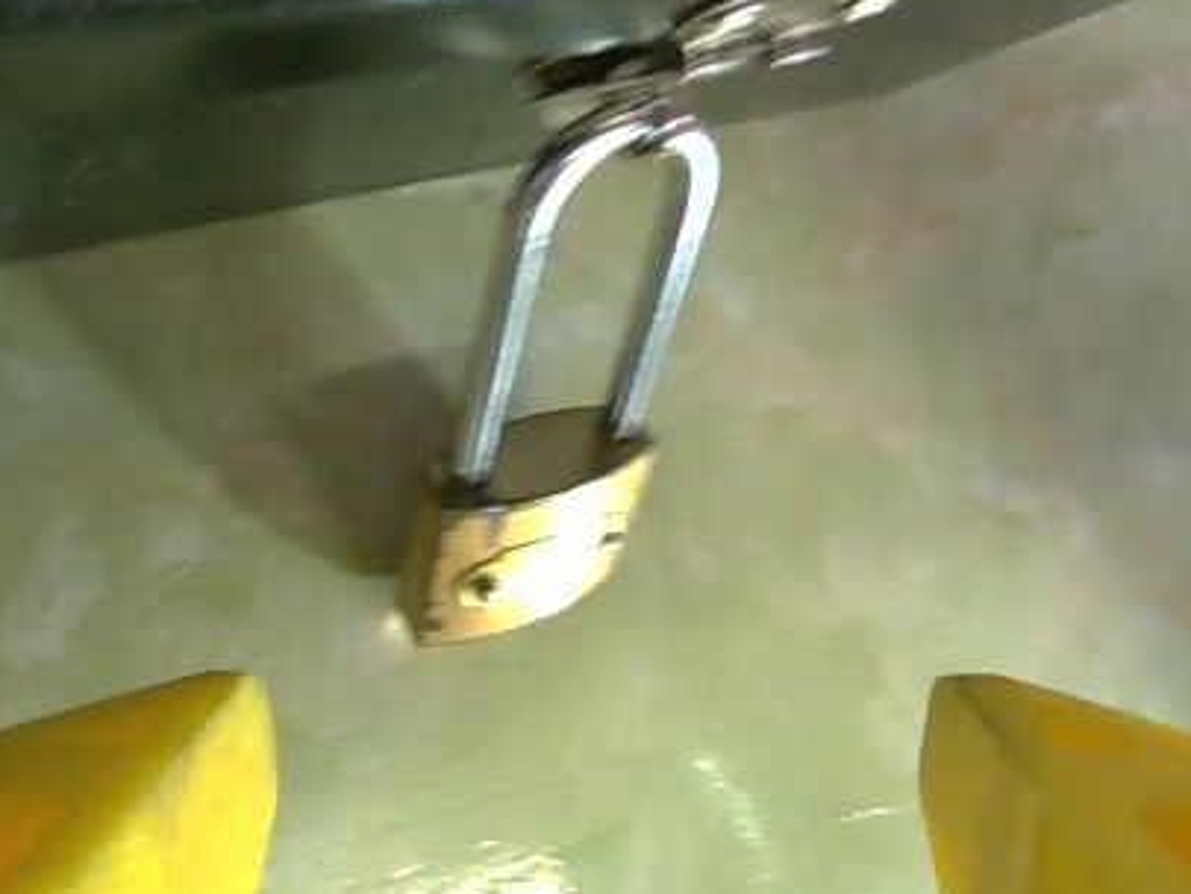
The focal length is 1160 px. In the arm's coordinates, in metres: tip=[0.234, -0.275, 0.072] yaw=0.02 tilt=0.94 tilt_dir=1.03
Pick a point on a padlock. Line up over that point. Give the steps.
Padlock: at (527, 527)
Spot straight below the gripper: (319, 633)
Gap right in the picture ≈ 0.014 m
Gap up in the picture ≈ 0.013 m
Picture right, in the arm's axes = (cos(yaw), sin(yaw)) = (cos(0.02), sin(0.02)) = (1.000, 0.020)
Picture up, in the arm's axes = (-sin(yaw), cos(yaw)) = (-0.020, 1.000)
Move = gap right * picture right + gap up * picture up = 0.014 * (1.000, 0.020) + 0.013 * (-0.020, 1.000) = (0.014, 0.013) m
Target = tip + move = (0.234, -0.275) + (0.014, 0.013) = (0.248, -0.262) m
Distance to move = sqrt(0.014^2 + 0.013^2) = 0.019 m
Lined up before moving (within 0.02 m)? 0.019 < 0.02, so yes
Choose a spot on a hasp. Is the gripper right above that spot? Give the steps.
Hasp: at (745, 27)
Spot straight below the gripper: (319, 633)
Gap right in the picture ≈ 0.000 m
Gap up in the picture ≈ 0.049 m
Picture right, in the arm's axes = (cos(yaw), sin(yaw)) = (cos(0.02), sin(0.02)) = (1.000, 0.020)
Picture up, in the arm's axes = (-sin(yaw), cos(yaw)) = (-0.020, 1.000)
Move = gap right * picture right + gap up * picture up = 0.000 * (1.000, 0.020) + 0.049 * (-0.020, 1.000) = (-0.001, 0.049) m
Target = tip + move = (0.234, -0.275) + (-0.001, 0.049) = (0.233, -0.226) m
Distance to move = sqrt((-0.001)^2 + 0.049^2) = 0.049 m
Lined up (within 0.02 m)? 0.049 >= 0.02, so no
